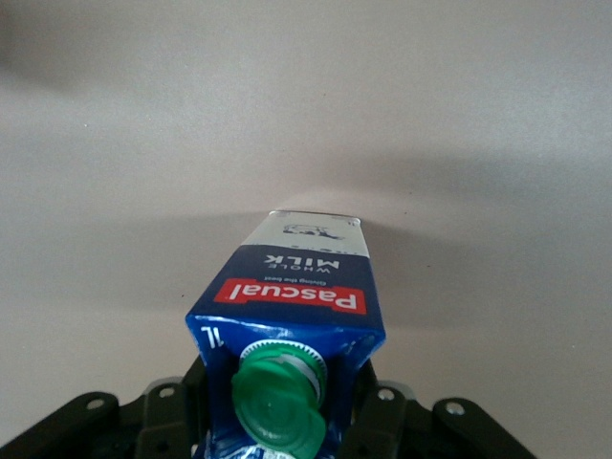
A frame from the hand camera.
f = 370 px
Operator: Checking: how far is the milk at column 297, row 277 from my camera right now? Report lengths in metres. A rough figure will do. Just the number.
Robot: 0.15
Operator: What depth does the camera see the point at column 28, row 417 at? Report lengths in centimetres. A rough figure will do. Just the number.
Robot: 36
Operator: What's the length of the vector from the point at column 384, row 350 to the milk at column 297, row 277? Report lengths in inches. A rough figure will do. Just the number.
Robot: 9
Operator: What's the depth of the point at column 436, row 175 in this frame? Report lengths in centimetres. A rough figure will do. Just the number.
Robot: 29
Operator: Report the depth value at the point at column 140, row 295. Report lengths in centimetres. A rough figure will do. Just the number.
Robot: 33
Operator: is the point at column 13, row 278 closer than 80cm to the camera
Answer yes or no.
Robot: yes
